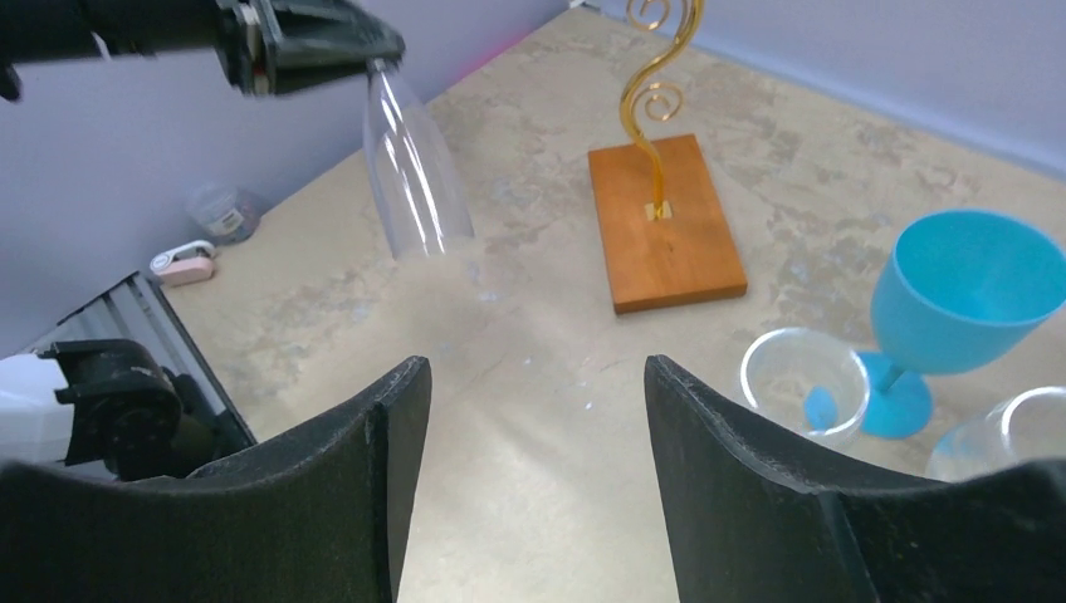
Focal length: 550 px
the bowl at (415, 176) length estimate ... 12.5 cm.
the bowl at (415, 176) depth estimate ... 32.5 cm.
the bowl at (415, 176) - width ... 5.1 cm.
